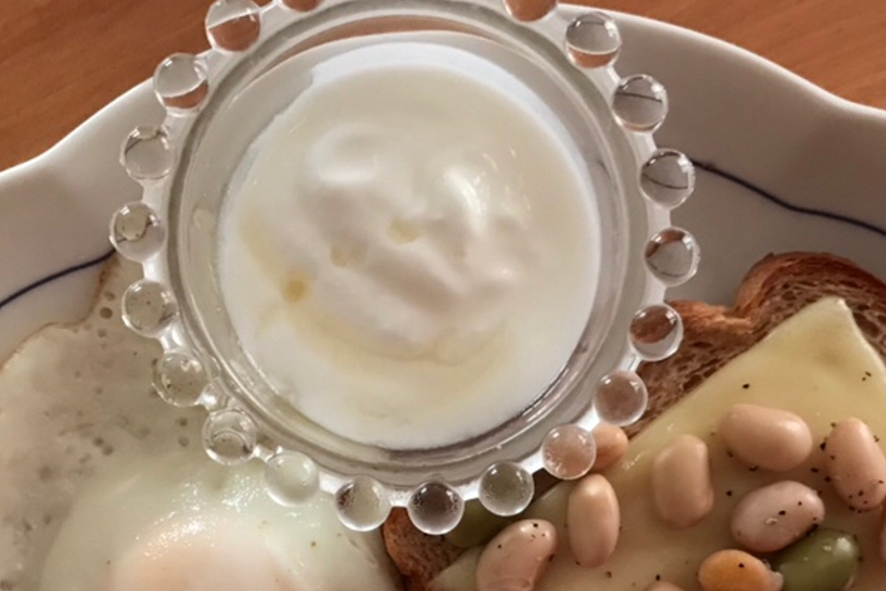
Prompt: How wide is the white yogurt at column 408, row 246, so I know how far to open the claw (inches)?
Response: Something like 2.7 in.

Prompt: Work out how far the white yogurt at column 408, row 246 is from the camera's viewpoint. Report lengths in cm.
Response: It's 26.4 cm away.

